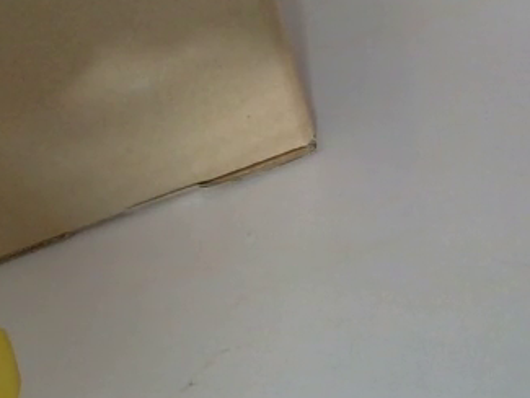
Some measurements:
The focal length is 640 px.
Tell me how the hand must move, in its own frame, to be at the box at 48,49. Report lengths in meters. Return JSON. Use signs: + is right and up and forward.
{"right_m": -0.07, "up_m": 0.02, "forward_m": 0.08}
